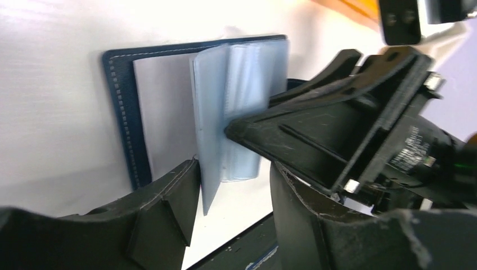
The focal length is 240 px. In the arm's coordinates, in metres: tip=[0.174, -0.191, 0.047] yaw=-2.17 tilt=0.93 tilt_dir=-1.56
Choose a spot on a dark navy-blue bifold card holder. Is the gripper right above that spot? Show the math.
Dark navy-blue bifold card holder: pixel (118, 58)
Where the gripper would land: (214, 155)
Offset right in the image ~ -0.039 m
Offset up in the image ~ 0.063 m
Image right, in the arm's axes = (cos(yaw), sin(yaw)) = (cos(-2.17), sin(-2.17)) = (-0.564, -0.826)
Image up, in the arm's axes = (-sin(yaw), cos(yaw)) = (0.826, -0.564)
Move = offset right * image right + offset up * image up = -0.039 * (-0.564, -0.826) + 0.063 * (0.826, -0.564) = (0.074, -0.003) m
Target = tip + move = (0.174, -0.191) + (0.074, -0.003) = (0.248, -0.194) m
Length of the move = sqrt(0.074**2 + (-0.003)**2) = 0.074 m
Lined up (within 0.02 m)? 0.074 >= 0.02, so no
